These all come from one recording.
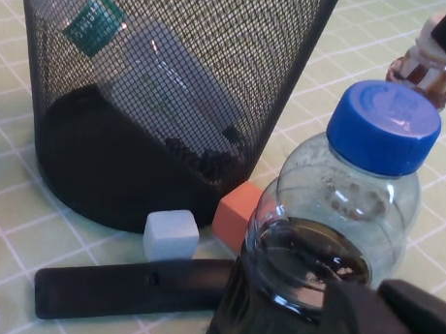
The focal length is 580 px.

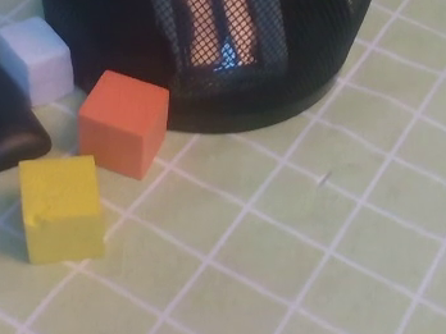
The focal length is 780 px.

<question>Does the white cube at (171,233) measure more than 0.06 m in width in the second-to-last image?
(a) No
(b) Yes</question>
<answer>a</answer>
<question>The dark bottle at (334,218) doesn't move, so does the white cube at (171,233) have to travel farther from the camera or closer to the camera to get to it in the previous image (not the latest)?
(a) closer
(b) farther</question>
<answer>a</answer>
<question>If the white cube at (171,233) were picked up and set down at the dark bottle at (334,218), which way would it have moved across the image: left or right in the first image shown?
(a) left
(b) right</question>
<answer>b</answer>
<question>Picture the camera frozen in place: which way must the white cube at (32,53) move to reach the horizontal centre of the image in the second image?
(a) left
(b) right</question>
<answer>b</answer>
